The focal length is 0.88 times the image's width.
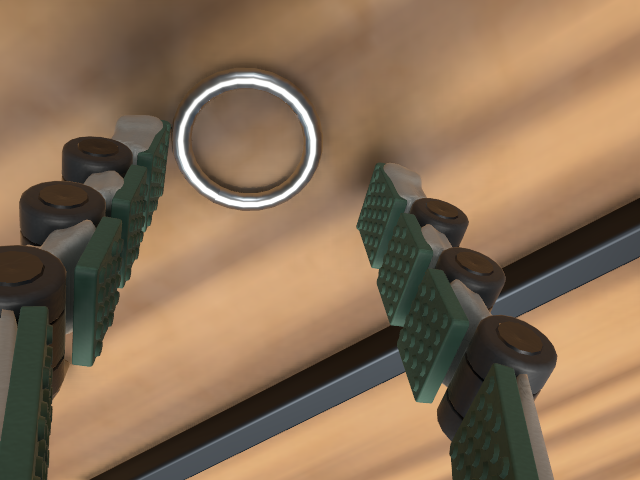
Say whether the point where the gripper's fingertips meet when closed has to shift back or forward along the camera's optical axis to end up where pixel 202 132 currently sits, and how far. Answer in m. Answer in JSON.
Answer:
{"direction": "forward", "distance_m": 0.023}

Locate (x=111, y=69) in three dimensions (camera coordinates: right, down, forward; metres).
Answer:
(-0.059, -0.048, 0.160)

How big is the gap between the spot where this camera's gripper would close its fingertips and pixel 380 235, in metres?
0.030

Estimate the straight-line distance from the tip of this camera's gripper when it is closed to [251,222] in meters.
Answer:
0.042

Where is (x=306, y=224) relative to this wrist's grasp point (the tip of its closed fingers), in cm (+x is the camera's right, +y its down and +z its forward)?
(0.8, 0.4, 4.3)

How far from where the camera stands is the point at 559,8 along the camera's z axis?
0.162 meters

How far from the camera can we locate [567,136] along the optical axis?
18.3 cm

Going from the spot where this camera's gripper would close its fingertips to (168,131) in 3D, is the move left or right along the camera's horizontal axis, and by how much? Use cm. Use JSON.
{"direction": "left", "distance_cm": 2.7}

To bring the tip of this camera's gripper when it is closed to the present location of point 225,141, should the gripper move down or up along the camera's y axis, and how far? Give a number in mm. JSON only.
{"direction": "up", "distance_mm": 21}

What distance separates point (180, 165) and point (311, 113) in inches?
1.68

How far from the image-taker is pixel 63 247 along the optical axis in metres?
0.097

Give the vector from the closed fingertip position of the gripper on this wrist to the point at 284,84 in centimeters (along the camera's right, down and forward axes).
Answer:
(0.3, -3.5, 1.2)

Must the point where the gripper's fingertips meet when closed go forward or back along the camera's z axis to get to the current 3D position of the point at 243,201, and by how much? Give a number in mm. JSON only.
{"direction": "forward", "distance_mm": 31}

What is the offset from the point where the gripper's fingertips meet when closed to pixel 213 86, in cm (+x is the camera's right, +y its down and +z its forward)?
(-1.7, -3.4, 1.0)

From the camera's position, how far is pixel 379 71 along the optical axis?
0.167m

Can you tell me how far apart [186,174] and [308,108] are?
0.042 meters

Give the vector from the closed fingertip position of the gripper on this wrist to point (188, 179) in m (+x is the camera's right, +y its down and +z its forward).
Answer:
(-0.027, -0.010, 0.025)

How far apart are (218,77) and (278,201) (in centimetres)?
4.2

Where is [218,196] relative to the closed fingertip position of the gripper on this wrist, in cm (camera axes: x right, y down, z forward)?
(-1.9, -0.5, 2.9)

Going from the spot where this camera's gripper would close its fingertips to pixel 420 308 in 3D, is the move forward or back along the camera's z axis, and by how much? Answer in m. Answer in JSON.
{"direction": "back", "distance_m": 0.031}
